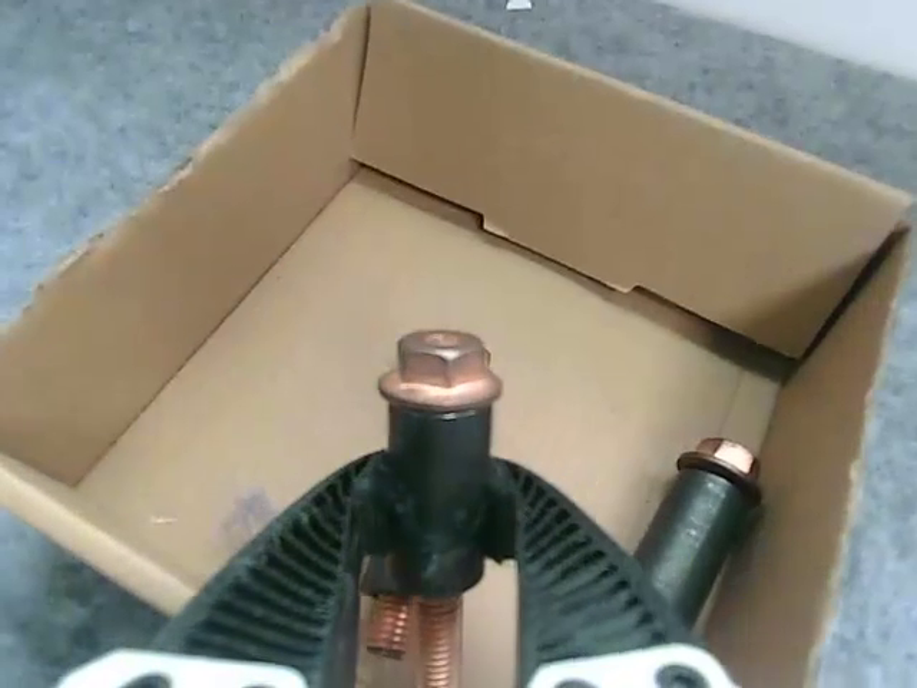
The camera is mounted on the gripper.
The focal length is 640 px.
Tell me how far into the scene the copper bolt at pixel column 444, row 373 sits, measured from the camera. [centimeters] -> Close to 10 centimeters.
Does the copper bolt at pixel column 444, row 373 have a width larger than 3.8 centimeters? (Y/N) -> N.
